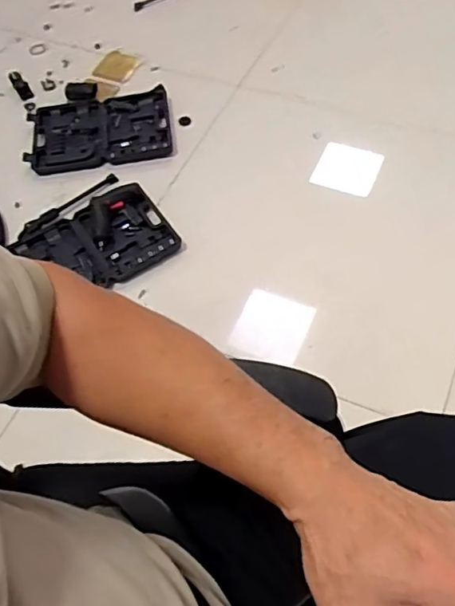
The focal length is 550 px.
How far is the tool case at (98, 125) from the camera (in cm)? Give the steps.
Edge pixels: (23, 155), (172, 130)
Real size ≈ 42.2 cm
Size in pixels = sqrt((172 - 23)^2 + (155 - 130)^2) = 151 px
Depth = focal length * real size / size in pixels = 550 * 42.2 / 151 = 153.7 cm
